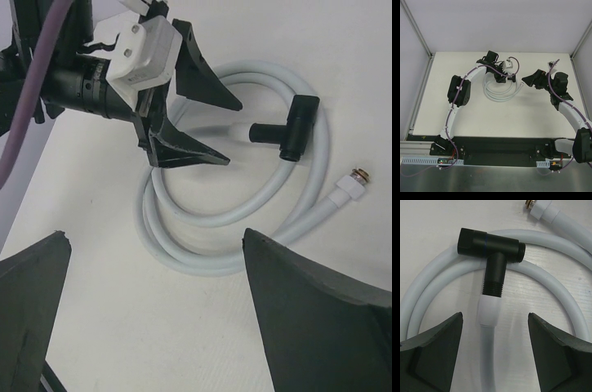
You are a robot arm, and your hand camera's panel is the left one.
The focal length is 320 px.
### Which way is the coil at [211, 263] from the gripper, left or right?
right

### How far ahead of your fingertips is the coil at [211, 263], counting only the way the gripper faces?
about 94 mm

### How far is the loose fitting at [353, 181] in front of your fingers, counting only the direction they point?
about 114 mm

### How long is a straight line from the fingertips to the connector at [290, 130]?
about 227 mm

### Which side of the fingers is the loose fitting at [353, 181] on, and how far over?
right by 176 mm

